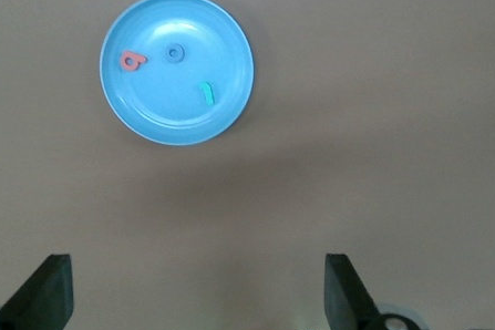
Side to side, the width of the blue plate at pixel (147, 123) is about 19.9 cm.
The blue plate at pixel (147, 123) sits 57.7 cm from the camera.
